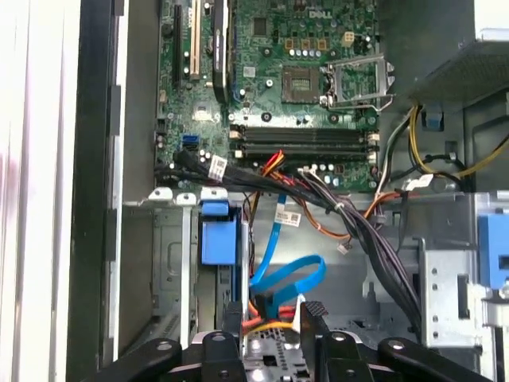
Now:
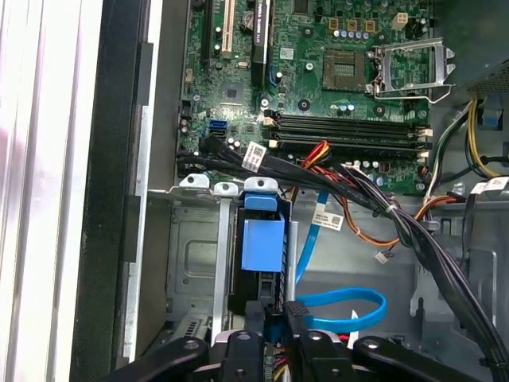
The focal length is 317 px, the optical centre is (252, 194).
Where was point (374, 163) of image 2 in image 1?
[330, 166]
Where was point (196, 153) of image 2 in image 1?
[172, 165]
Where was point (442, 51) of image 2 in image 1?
[384, 65]
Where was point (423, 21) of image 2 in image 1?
[368, 38]
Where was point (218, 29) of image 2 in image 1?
[186, 53]
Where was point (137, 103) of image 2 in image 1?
[110, 134]
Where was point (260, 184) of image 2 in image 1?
[214, 193]
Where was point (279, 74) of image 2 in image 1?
[242, 91]
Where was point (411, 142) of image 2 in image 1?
[362, 146]
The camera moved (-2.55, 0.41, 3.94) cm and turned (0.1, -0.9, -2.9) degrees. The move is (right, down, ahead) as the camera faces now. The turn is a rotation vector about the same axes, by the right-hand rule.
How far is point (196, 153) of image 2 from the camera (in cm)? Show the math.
Same point in image 1: (172, 165)
Lens distortion: small
Corrected for the turn = (172, 165) rotated by (-0.1, 0.9, 2.9) degrees = (179, 162)
Shift in x = 179 - 196 = -17 px
Pixels from centre = 179 - 252 = -73 px
Depth = (focal length * move right - pixels from centre * move ahead) / shift = (317 * (-2.55) - (-73) * 3.94) / (-17) = (-808.35 - (-287.62)) / (-17) = -520.73 / (-17) = 30.6 cm
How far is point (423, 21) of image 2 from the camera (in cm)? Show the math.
Same point in image 1: (368, 38)
Lens distortion: small
Corrected for the turn = (368, 38) rotated by (-0.1, 0.9, 2.9) degrees = (381, 44)
Shift in x = 381 - 423 = -42 px
Pixels from centre = 381 - 252 = 129 px
Depth = (focal length * move right - pixels from centre * move ahead) / shift = (317 * (-2.55) - 129 * 3.94) / (-42) = (-808.35 - 508.26) / (-42) = -1316.61 / (-42) = 31.3 cm
